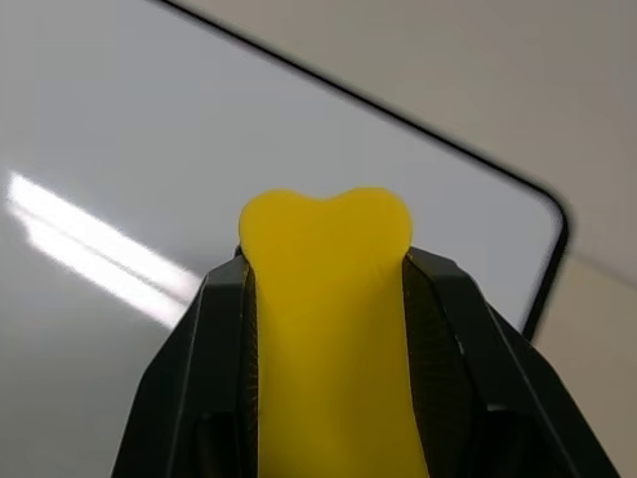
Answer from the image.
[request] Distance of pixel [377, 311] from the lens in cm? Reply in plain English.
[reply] Pixel [377, 311] sits 9.4 cm from the camera.
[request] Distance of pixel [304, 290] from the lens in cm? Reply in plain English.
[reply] Pixel [304, 290] sits 9.5 cm from the camera.
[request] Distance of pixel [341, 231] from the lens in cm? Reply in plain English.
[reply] Pixel [341, 231] sits 9.8 cm from the camera.
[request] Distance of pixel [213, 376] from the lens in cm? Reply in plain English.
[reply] Pixel [213, 376] sits 6.5 cm from the camera.
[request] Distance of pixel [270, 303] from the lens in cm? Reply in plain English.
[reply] Pixel [270, 303] sits 9.3 cm from the camera.
